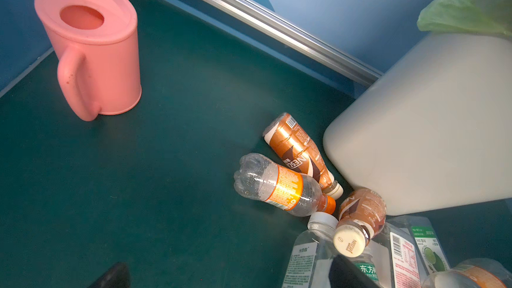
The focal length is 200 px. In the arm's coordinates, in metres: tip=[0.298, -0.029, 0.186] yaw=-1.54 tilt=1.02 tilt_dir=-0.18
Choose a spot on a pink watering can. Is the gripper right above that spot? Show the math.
Pink watering can: at (86, 13)
Where the gripper would land: (177, 270)
Gap right in the picture ~ -0.140 m
Gap up in the picture ~ 0.229 m
Picture right, in the arm's axes = (cos(yaw), sin(yaw)) = (cos(-1.54), sin(-1.54)) = (0.031, -1.000)
Picture up, in the arm's axes = (-sin(yaw), cos(yaw)) = (1.000, 0.031)
Move = gap right * picture right + gap up * picture up = -0.140 * (0.031, -1.000) + 0.229 * (1.000, 0.031) = (0.225, 0.147) m
Target = tip + move = (0.298, -0.029) + (0.225, 0.147) = (0.523, 0.118) m
Distance to move = sqrt(0.225**2 + 0.147**2) = 0.269 m
Lined up (within 0.02 m)? 0.269 >= 0.02, so no
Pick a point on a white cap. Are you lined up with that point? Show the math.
White cap: at (349, 240)
Where the gripper would land: (177, 270)
Gap right in the picture ~ 0.185 m
Gap up in the picture ~ 0.027 m
Picture right, in the arm's axes = (cos(yaw), sin(yaw)) = (cos(-1.54), sin(-1.54)) = (0.031, -1.000)
Picture up, in the arm's axes = (-sin(yaw), cos(yaw)) = (1.000, 0.031)
Move = gap right * picture right + gap up * picture up = 0.185 * (0.031, -1.000) + 0.027 * (1.000, 0.031) = (0.033, -0.184) m
Target = tip + move = (0.298, -0.029) + (0.033, -0.184) = (0.331, -0.213) m
Distance to move = sqrt(0.033**2 + (-0.184)**2) = 0.187 m
Lined up (within 0.02 m)? 0.187 >= 0.02, so no
